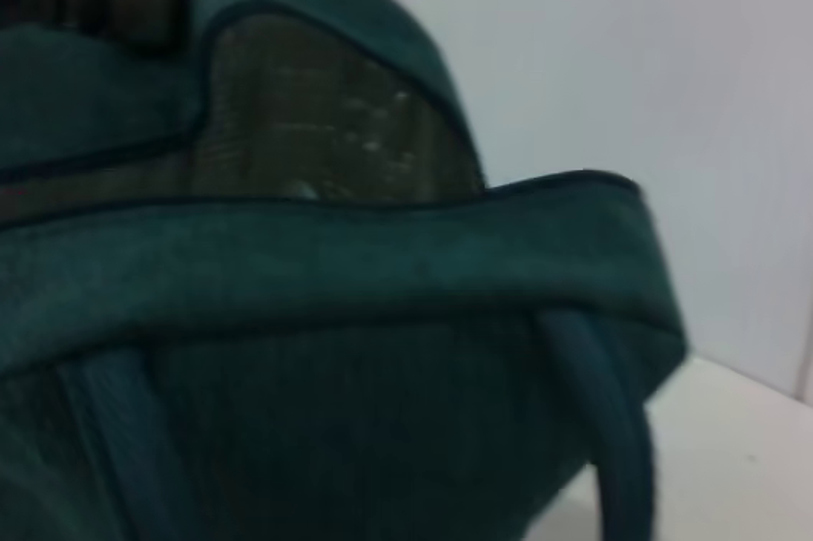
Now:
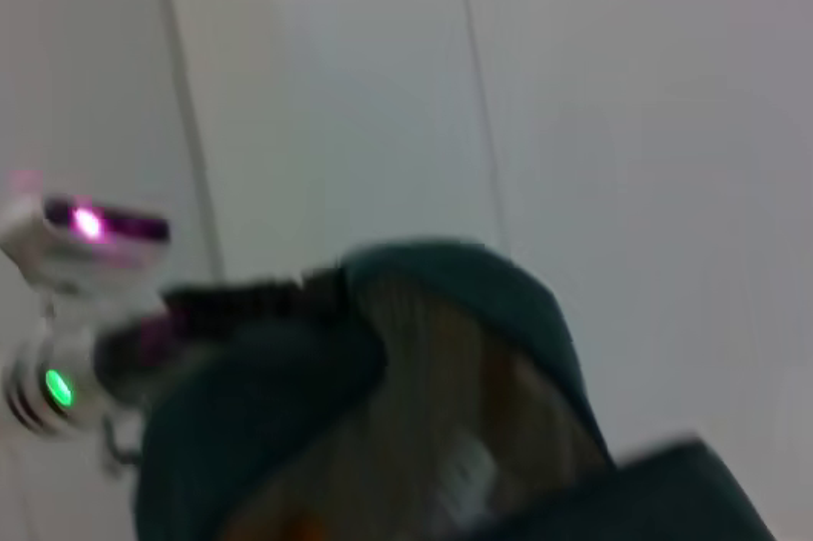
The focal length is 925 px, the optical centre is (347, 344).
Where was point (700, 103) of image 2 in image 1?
out of view
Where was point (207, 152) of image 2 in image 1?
out of view
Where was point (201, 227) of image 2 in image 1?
out of view
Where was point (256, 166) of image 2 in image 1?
out of view
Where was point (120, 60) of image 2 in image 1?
out of view
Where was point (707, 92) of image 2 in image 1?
out of view
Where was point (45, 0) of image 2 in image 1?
out of view
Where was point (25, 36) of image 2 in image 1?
out of view
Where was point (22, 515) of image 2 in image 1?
out of view
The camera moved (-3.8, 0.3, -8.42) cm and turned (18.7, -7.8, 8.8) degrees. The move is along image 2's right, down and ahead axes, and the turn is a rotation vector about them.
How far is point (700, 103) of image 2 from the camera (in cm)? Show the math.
Same point in image 1: out of view, so can't triangulate
Estimated depth ≈ 56.9 cm
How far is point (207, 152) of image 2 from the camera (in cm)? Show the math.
Same point in image 1: out of view, so can't triangulate
Estimated depth ≈ 130.6 cm
